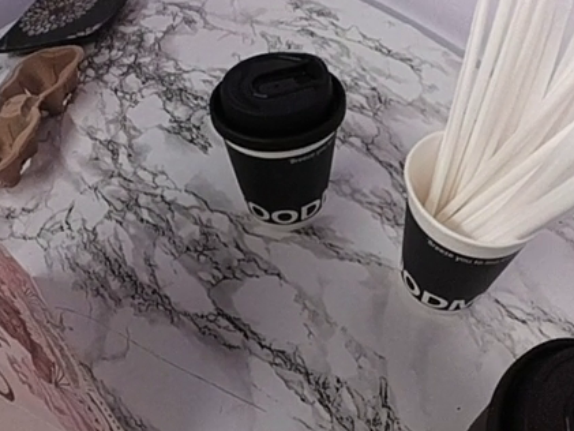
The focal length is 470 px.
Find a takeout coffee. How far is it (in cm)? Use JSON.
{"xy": [278, 107], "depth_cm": 27.1}
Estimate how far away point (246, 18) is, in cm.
55.7
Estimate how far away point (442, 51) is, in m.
0.498
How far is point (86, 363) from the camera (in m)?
0.318
